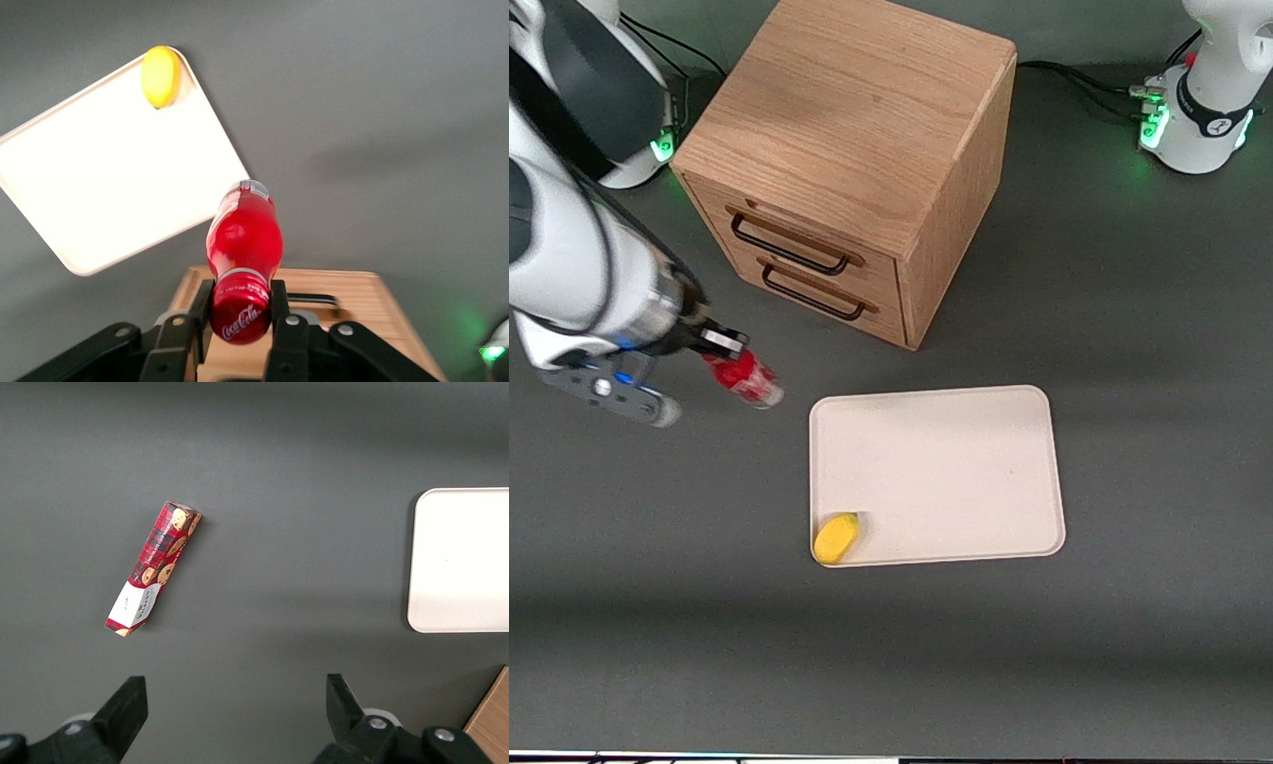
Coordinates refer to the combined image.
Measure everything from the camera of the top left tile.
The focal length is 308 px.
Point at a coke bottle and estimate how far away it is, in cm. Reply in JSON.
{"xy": [244, 244], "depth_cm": 16.9}
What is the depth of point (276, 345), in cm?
9.3
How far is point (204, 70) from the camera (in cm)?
44.4
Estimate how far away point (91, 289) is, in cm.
56.5
